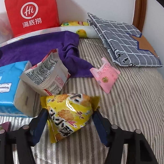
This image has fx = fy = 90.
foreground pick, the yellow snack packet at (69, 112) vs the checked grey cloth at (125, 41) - the yellow snack packet
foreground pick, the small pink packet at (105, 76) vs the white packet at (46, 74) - the white packet
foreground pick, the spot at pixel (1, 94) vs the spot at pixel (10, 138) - the spot at pixel (10, 138)
